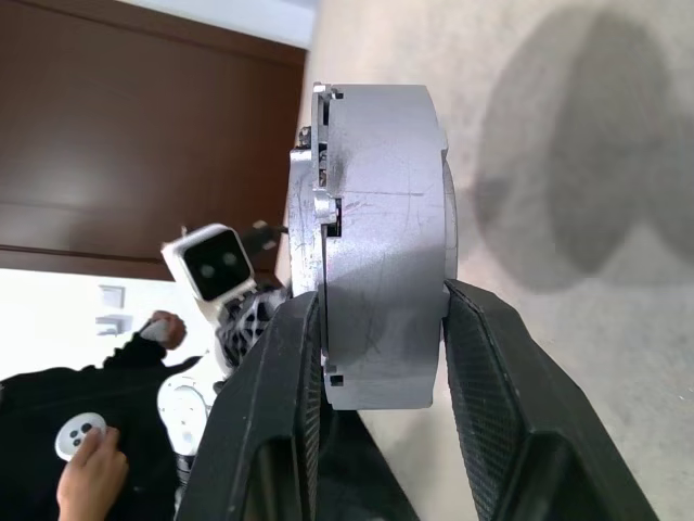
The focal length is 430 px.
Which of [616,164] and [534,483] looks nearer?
[534,483]

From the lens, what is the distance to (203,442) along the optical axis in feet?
0.20

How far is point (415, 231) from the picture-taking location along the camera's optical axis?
0.09 metres

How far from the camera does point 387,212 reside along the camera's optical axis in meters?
0.09

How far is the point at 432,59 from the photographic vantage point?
26.9cm

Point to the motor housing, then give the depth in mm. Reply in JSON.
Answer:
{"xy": [384, 238], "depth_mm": 93}

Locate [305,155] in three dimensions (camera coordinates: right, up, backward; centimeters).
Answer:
(-0.9, 2.6, -10.4)

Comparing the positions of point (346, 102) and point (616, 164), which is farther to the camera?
point (616, 164)

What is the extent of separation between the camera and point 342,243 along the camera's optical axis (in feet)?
0.31

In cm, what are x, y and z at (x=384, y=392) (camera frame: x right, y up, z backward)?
(1.0, -3.2, -10.4)

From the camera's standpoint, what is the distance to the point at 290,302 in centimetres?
8.8

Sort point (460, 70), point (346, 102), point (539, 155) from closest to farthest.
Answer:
point (346, 102)
point (539, 155)
point (460, 70)

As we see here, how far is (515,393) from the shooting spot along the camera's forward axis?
63 millimetres

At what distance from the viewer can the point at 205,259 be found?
281 mm

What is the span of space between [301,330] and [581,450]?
4.6cm

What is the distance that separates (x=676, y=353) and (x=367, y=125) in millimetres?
109

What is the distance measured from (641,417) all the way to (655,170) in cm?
7.5

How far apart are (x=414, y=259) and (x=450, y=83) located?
0.626ft
